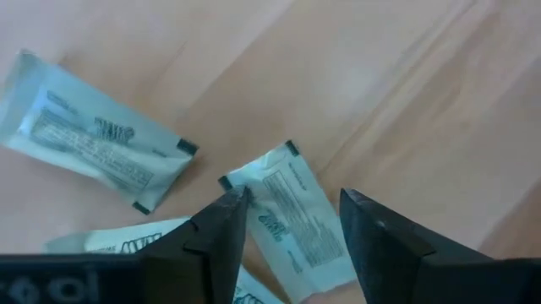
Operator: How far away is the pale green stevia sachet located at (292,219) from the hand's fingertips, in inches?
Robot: 0.3
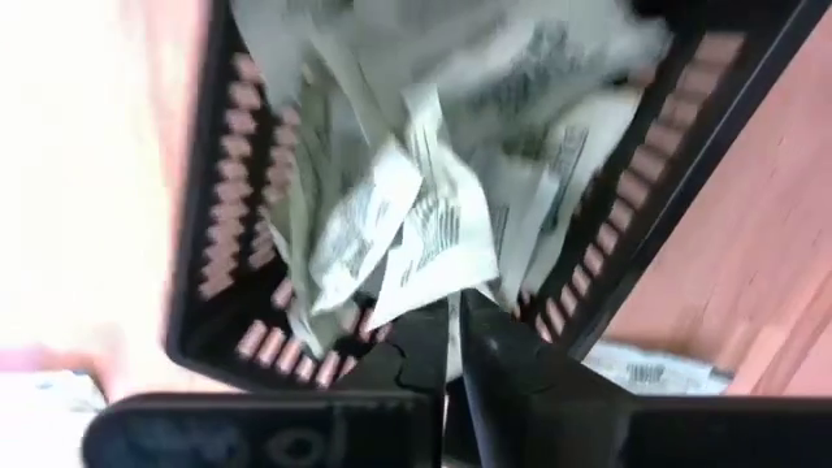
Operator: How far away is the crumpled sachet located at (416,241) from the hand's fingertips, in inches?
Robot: 0.9
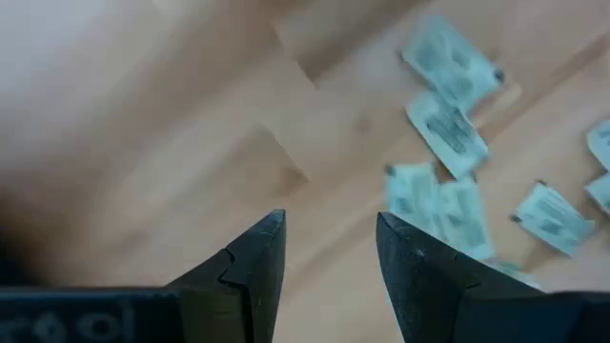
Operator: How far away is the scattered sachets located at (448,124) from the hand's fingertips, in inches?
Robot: 5.4
